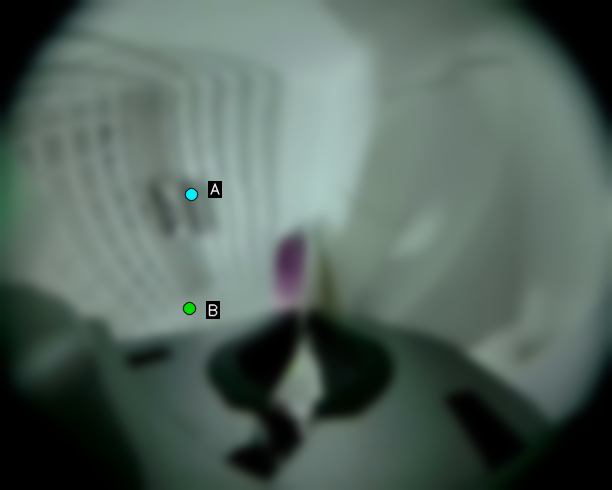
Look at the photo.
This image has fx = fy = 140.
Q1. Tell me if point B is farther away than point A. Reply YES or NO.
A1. YES.

